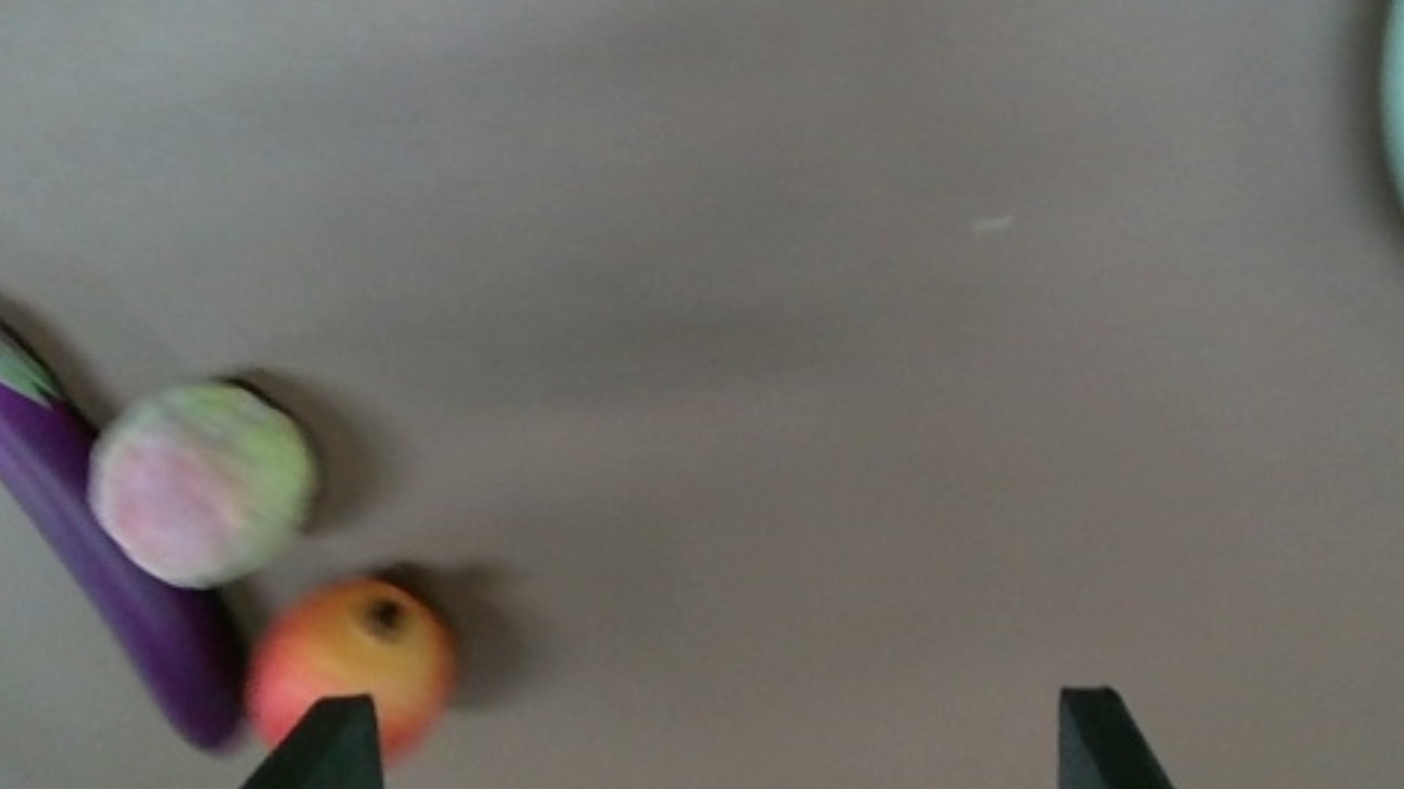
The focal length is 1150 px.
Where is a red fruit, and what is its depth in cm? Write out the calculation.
Location: (357, 639)
Edges: (255, 652), (452, 682)
Span in pixels = √((452 − 255)² + (682 − 652)²) = 199 px
Physical span ≈ 7.7 cm
Depth = focal length × physical span ÷ span in pixels = 1150 × 7.7 ÷ 199 = 44.5 cm
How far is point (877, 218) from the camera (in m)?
0.41
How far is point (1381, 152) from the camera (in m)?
0.37
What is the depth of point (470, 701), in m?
0.52
